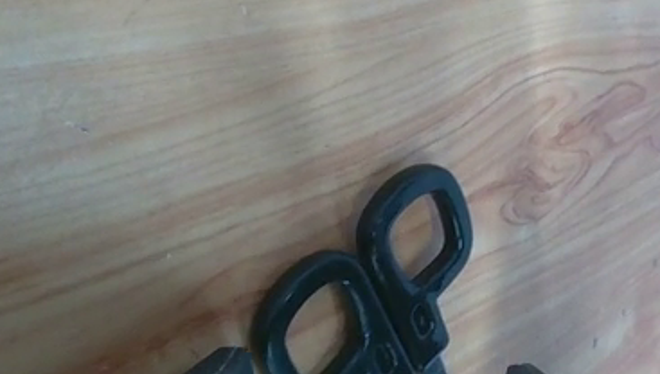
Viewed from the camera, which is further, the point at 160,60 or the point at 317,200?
the point at 317,200

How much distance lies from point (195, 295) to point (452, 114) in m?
0.079

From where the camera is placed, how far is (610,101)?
240 mm

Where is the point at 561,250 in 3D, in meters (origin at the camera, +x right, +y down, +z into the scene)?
(0.071, 0.020, 0.232)

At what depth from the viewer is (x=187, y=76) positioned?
13.8cm

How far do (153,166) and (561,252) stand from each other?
0.142 metres

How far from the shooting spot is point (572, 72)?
0.221m

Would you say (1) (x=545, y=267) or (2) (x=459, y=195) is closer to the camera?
(2) (x=459, y=195)

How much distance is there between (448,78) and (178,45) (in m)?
0.072

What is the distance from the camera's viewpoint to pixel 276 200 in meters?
0.155

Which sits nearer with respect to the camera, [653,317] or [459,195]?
[459,195]

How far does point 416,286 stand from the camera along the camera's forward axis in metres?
0.178

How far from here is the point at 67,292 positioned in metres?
0.127

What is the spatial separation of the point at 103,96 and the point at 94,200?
0.017 m

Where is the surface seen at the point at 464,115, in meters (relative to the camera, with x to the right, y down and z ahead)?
(0.033, -0.017, 0.191)

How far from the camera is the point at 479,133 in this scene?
0.196 m

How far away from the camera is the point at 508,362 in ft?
0.725

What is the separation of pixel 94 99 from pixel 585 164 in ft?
0.518

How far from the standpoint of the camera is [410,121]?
178 mm

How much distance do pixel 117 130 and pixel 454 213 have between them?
3.42 inches

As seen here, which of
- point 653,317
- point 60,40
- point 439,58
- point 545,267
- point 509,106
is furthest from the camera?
point 653,317

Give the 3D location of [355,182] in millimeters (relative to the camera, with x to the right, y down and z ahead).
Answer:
(6, -1, 169)

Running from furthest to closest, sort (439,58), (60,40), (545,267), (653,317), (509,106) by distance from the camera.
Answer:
(653,317), (545,267), (509,106), (439,58), (60,40)
